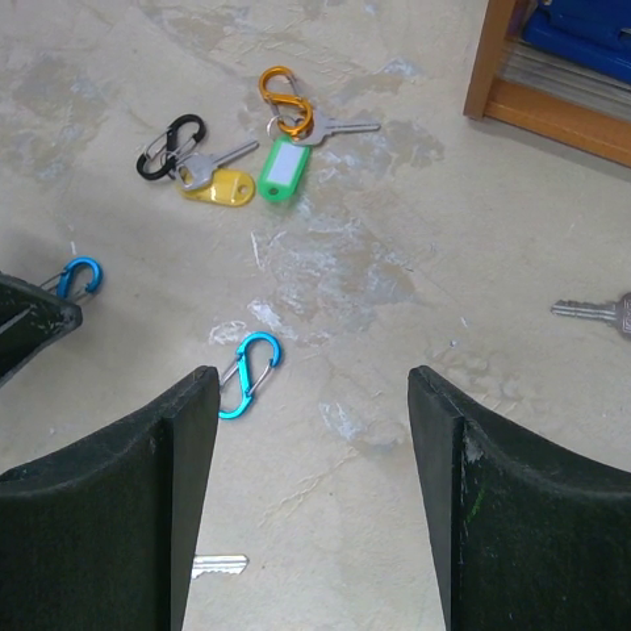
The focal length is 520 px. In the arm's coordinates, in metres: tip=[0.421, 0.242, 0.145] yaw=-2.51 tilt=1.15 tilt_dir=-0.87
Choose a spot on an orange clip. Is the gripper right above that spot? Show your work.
Orange clip: pixel (276, 99)
Spot straight below the gripper: (349, 412)
Offset right in the image: about -0.039 m
Offset up in the image: about 0.186 m
Image right, in the arm's axes = (cos(yaw), sin(yaw)) = (cos(-2.51), sin(-2.51)) = (-0.807, -0.590)
Image up, in the arm's axes = (-sin(yaw), cos(yaw)) = (0.590, -0.807)
Move = offset right * image right + offset up * image up = -0.039 * (-0.807, -0.590) + 0.186 * (0.590, -0.807) = (0.141, -0.127) m
Target = tip + move = (0.421, 0.242) + (0.141, -0.127) = (0.562, 0.115) m
Distance to move = sqrt(0.141^2 + (-0.127)^2) = 0.190 m
Lined up (within 0.02 m)? 0.190 >= 0.02, so no
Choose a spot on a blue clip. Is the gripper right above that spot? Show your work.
Blue clip: pixel (242, 362)
Spot straight below the gripper: (349, 412)
Offset right in the image: about -0.057 m
Offset up in the image: about 0.028 m
Image right, in the arm's axes = (cos(yaw), sin(yaw)) = (cos(-2.51), sin(-2.51)) = (-0.807, -0.590)
Image up, in the arm's axes = (-sin(yaw), cos(yaw)) = (0.590, -0.807)
Move = offset right * image right + offset up * image up = -0.057 * (-0.807, -0.590) + 0.028 * (0.590, -0.807) = (0.063, 0.011) m
Target = tip + move = (0.421, 0.242) + (0.063, 0.011) = (0.484, 0.253) m
Distance to move = sqrt(0.063^2 + 0.011^2) = 0.064 m
Lined up (within 0.02 m)? 0.064 >= 0.02, so no
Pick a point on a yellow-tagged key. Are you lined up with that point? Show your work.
Yellow-tagged key: pixel (233, 187)
Spot straight below the gripper: (349, 412)
Offset right in the image: about -0.065 m
Offset up in the image: about 0.132 m
Image right, in the arm's axes = (cos(yaw), sin(yaw)) = (cos(-2.51), sin(-2.51)) = (-0.807, -0.590)
Image up, in the arm's axes = (-sin(yaw), cos(yaw)) = (0.590, -0.807)
Move = offset right * image right + offset up * image up = -0.065 * (-0.807, -0.590) + 0.132 * (0.590, -0.807) = (0.130, -0.068) m
Target = tip + move = (0.421, 0.242) + (0.130, -0.068) = (0.551, 0.174) m
Distance to move = sqrt(0.130^2 + (-0.068)^2) = 0.147 m
Lined up (within 0.02 m)? 0.147 >= 0.02, so no
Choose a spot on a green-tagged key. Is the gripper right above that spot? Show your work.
Green-tagged key: pixel (285, 163)
Spot straight below the gripper: (349, 412)
Offset right in the image: about -0.033 m
Offset up in the image: about 0.142 m
Image right, in the arm's axes = (cos(yaw), sin(yaw)) = (cos(-2.51), sin(-2.51)) = (-0.807, -0.590)
Image up, in the arm's axes = (-sin(yaw), cos(yaw)) = (0.590, -0.807)
Move = offset right * image right + offset up * image up = -0.033 * (-0.807, -0.590) + 0.142 * (0.590, -0.807) = (0.110, -0.095) m
Target = tip + move = (0.421, 0.242) + (0.110, -0.095) = (0.531, 0.147) m
Distance to move = sqrt(0.110^2 + (-0.095)^2) = 0.145 m
Lined up (within 0.02 m)? 0.145 >= 0.02, so no
